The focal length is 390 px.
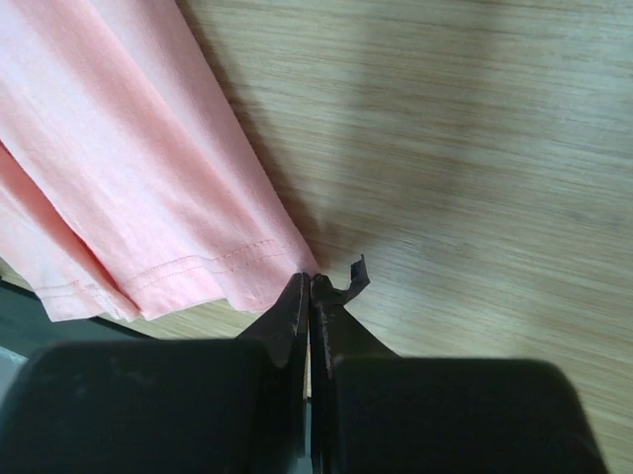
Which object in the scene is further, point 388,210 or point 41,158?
point 41,158

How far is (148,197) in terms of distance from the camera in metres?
0.17

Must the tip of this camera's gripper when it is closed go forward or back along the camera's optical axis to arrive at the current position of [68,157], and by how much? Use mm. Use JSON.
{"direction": "forward", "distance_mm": 25}

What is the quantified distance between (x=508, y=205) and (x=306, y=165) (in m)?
0.07

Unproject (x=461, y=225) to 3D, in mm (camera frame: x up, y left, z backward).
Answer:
(4, -46, -124)

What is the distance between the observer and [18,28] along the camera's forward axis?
5.37 inches

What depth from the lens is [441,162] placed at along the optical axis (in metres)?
0.11

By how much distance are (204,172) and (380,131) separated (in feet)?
0.23

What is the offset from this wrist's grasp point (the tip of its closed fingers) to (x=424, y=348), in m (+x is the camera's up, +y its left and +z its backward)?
(-0.029, -0.048, -0.015)

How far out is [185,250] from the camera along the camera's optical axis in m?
0.18

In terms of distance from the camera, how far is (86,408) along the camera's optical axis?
31mm

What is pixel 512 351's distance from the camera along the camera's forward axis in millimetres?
147

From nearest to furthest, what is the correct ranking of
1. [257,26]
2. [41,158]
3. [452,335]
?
[257,26] → [452,335] → [41,158]

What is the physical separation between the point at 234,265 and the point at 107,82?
0.08 m

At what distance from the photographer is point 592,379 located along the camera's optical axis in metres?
0.14

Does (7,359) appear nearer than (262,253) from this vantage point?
No

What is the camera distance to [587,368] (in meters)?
0.14

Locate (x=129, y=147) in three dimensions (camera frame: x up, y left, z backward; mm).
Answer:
(35, 74, -151)

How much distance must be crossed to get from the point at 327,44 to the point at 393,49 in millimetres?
18

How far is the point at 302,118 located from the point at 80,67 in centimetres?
8.6

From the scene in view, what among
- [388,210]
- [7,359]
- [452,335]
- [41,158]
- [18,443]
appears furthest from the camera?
[7,359]

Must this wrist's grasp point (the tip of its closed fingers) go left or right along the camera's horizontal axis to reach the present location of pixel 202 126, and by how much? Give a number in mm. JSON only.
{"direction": "left", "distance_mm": 36}

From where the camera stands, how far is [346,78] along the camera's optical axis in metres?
0.11

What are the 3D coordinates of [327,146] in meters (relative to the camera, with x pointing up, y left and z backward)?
(0.029, -0.003, -0.125)

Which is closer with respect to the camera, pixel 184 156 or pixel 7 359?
pixel 184 156

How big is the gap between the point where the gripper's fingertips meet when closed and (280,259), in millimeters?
18

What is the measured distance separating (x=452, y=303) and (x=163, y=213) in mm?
125
